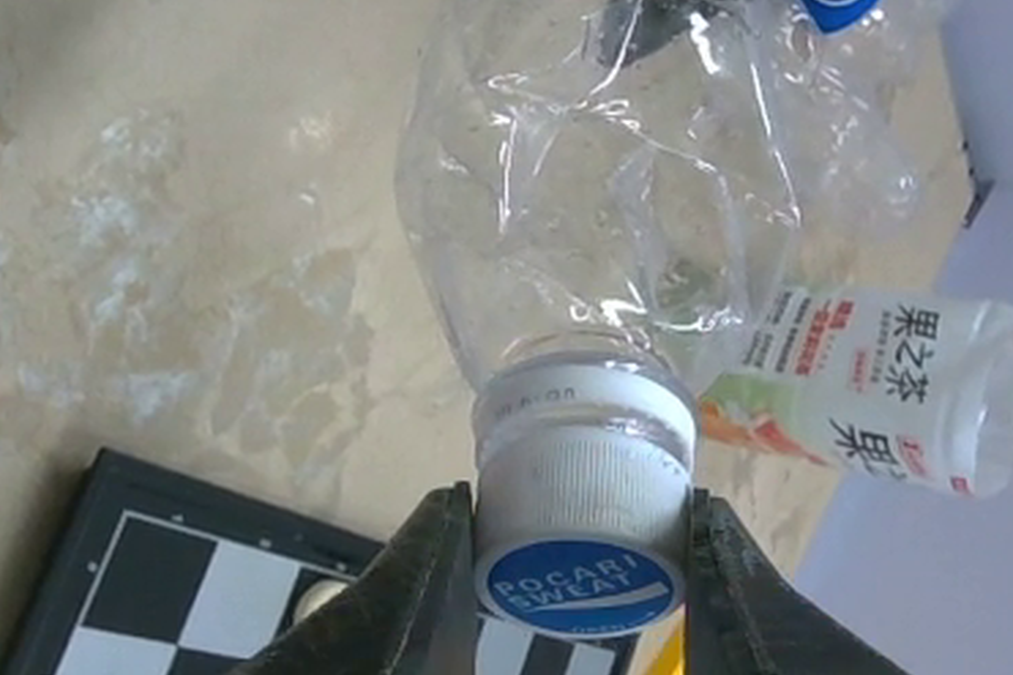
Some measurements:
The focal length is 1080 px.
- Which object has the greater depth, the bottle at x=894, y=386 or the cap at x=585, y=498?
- The bottle
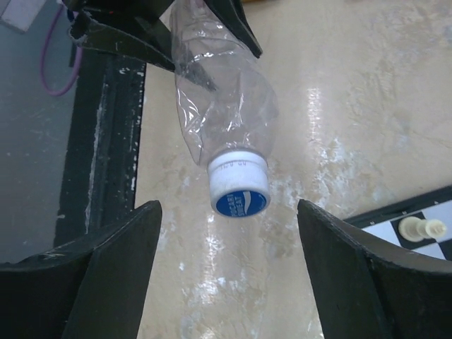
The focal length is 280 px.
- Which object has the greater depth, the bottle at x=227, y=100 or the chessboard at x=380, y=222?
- The chessboard
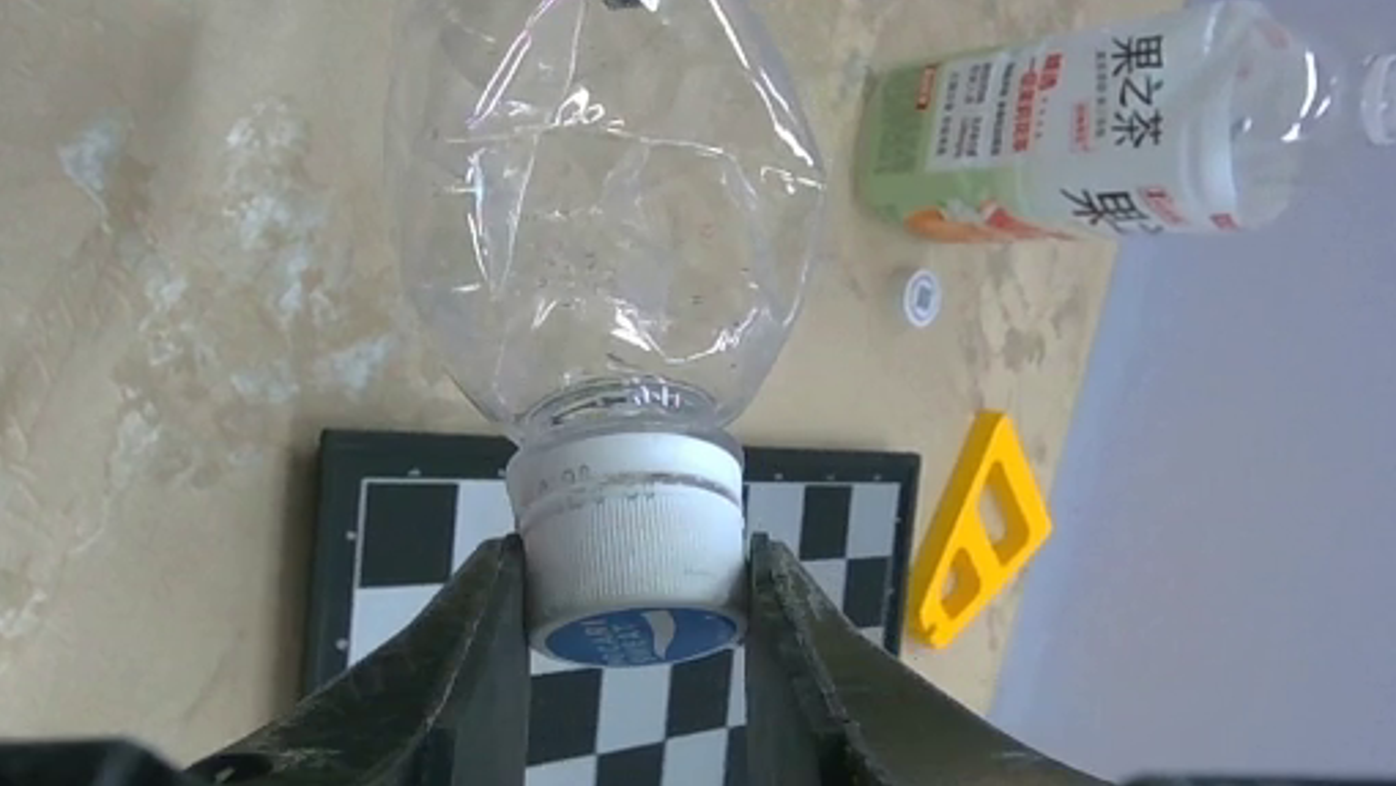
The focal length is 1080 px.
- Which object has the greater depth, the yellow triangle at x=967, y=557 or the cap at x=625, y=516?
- The yellow triangle
